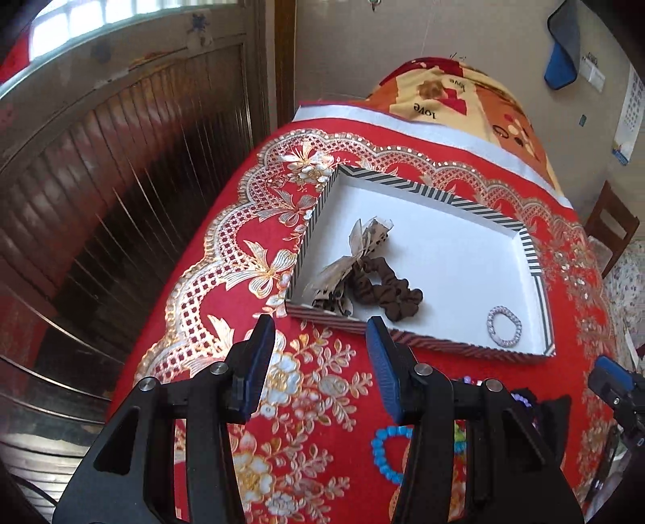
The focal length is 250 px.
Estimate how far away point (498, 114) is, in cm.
44.6
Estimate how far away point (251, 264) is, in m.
0.278
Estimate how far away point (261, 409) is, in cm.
19.0
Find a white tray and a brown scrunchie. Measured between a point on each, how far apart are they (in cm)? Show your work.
White tray: pixel (471, 259), depth ≈ 29.9 cm
Brown scrunchie: pixel (399, 302), depth ≈ 24.1 cm
Difference across the image ≈ 13.7 cm
Depth difference = 29.9 - 24.1 = 5.8 cm
Straight-line distance = √(difference across the image² + depth difference²) = √(13.7² + 5.8²) = 14.9 cm
